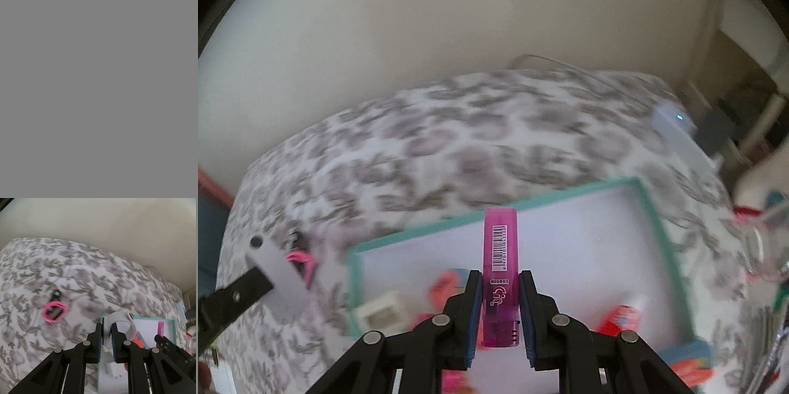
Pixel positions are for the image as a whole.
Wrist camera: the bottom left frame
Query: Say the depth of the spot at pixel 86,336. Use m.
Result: 0.220 m
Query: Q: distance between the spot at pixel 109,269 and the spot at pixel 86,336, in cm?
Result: 25.1 cm
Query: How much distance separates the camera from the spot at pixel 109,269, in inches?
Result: 13.4 in
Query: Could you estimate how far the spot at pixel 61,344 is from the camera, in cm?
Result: 19.7 cm
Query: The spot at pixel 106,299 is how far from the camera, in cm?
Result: 28.0 cm
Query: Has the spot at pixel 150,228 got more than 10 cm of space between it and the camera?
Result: yes
